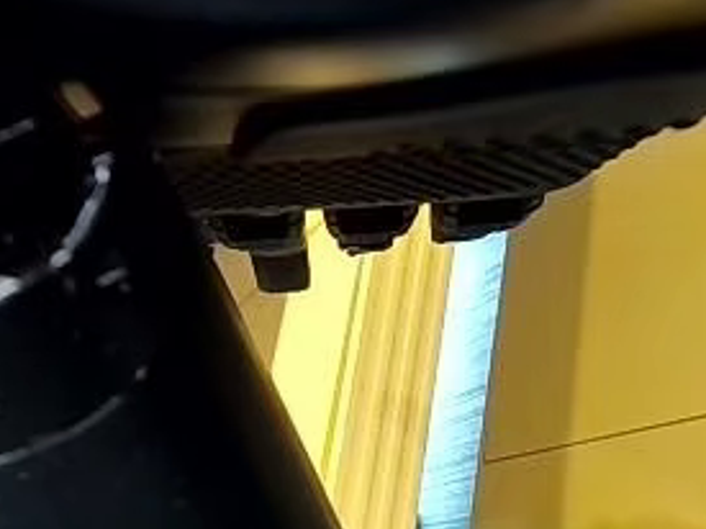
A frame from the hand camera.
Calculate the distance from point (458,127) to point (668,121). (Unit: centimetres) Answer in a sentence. Point (668,121) lies at a distance from point (458,127) of about 1.8cm.
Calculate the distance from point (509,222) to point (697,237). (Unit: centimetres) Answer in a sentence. Point (697,237) lies at a distance from point (509,222) of about 64.3cm.
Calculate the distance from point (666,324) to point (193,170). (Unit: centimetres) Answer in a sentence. Point (193,170) lies at a distance from point (666,324) of about 67.4cm.
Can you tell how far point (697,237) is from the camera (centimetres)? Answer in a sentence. In camera coordinates, point (697,237) has a depth of 68.8cm.
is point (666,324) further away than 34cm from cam Yes
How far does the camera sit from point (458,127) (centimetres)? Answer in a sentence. In this image, the depth of point (458,127) is roughly 6.5cm.
